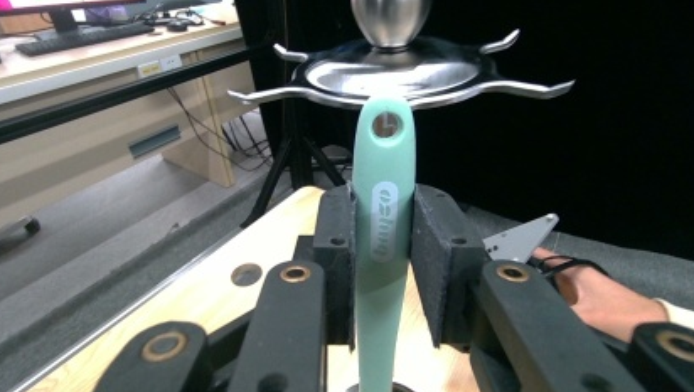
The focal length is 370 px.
Q1. Say which is nearer to the lens: the handle near x=381, y=238 or the point at x=268, y=128.
A1. The handle near x=381, y=238.

Q2. Which would the camera see as farther away: the point at x=54, y=327 or the point at x=418, y=372?
A2. The point at x=54, y=327.

Q3. how far away is the point at x=561, y=51 from the camera in this shot
No need to be exact.
A3. Approx. 1130 millimetres.

